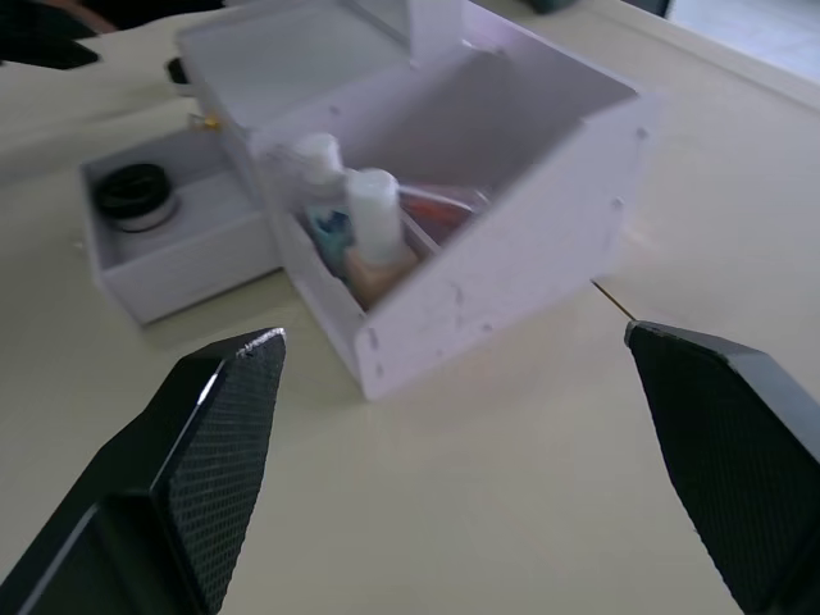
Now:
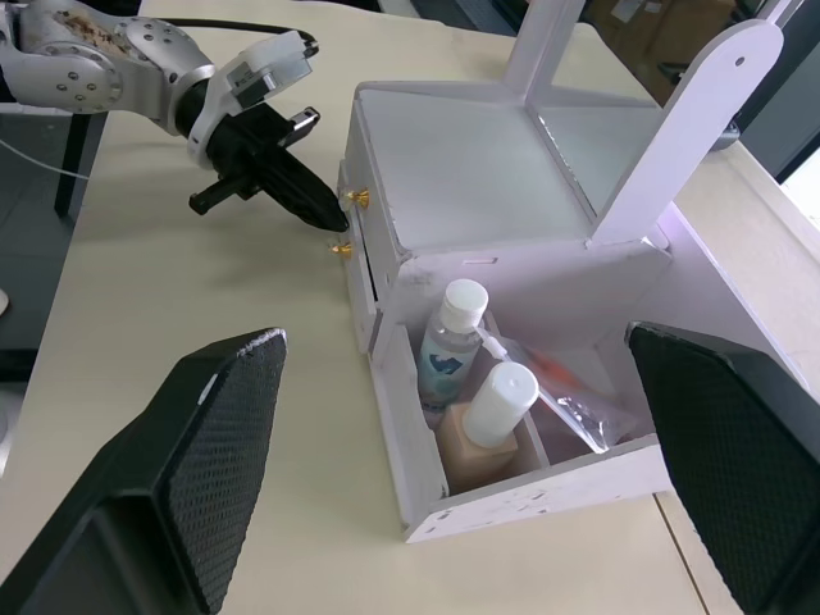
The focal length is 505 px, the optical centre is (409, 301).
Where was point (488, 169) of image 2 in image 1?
[312, 51]
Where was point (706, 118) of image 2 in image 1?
out of view
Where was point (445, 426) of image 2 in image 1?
[349, 270]
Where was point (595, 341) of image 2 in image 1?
[490, 177]
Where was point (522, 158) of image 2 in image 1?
[343, 33]
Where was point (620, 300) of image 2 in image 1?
[488, 123]
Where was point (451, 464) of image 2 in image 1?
[368, 301]
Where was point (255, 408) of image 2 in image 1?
on the gripper
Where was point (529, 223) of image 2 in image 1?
[358, 72]
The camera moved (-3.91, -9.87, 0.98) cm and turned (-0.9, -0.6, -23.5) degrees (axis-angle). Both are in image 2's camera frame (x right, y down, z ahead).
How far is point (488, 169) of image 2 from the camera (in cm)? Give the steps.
Same point in image 1: (312, 51)
Lens distortion: small
Corrected for the turn = (312, 51) rotated by (0.9, 0.6, 23.5) degrees = (427, 24)
Parallax in y = 24 - 169 = -145 px
Pixels from centre = 24 - 301 = -277 px
Depth = (focal length * move down - pixels from centre * move ahead) / parallax = (505 * (-9.87) - (-277) * 0.98) / (-145) = (-4984.35 - (-271.46)) / (-145) = -4712.89 / (-145) = 32.5 cm
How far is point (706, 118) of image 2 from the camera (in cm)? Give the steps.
Same point in image 1: out of view, so can't triangulate
Depth by eye ~ 22.3 cm
